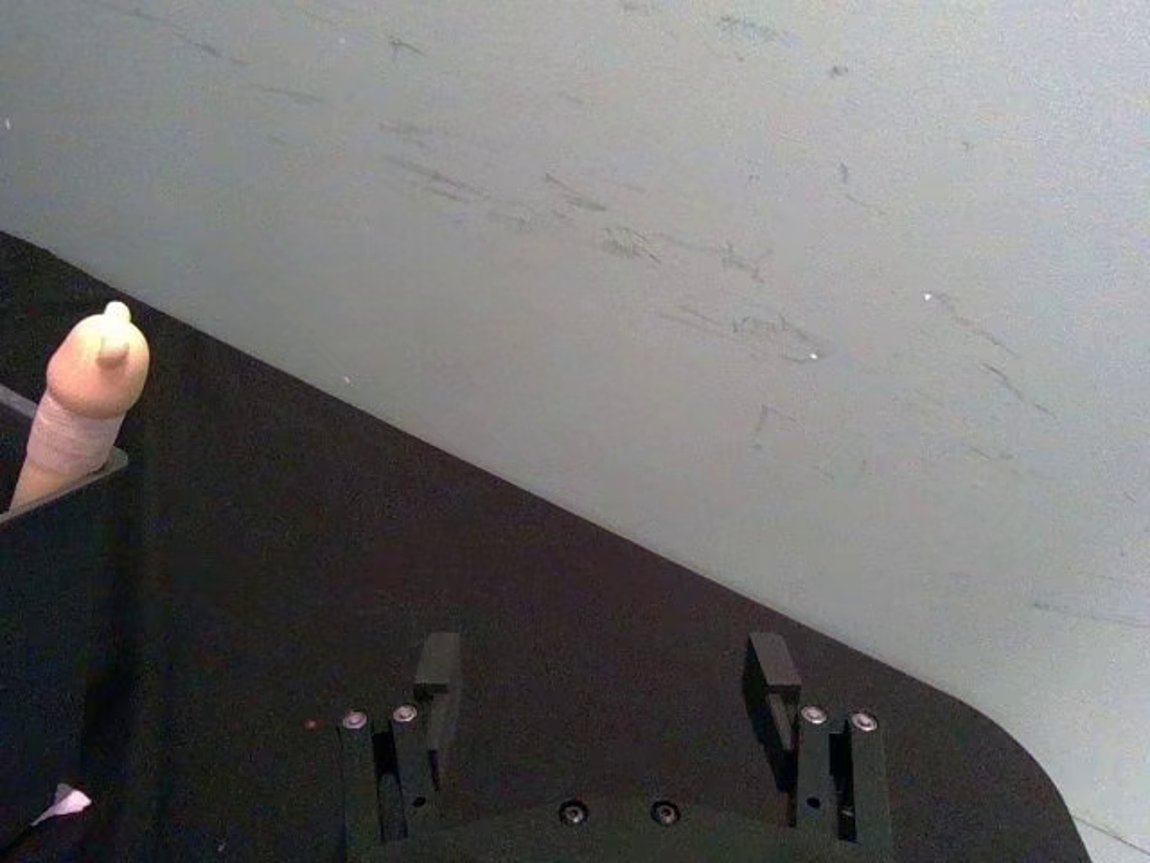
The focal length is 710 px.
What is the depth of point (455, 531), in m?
0.393
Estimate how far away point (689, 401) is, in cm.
41.4
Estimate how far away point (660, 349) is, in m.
0.408
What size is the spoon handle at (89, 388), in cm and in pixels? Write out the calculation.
True size ≈ 4.8 cm
Opposite edges: (34, 503), (129, 307)
Apparent size = sqrt((129 - 34)^2 + (503 - 307)^2) = 218 px
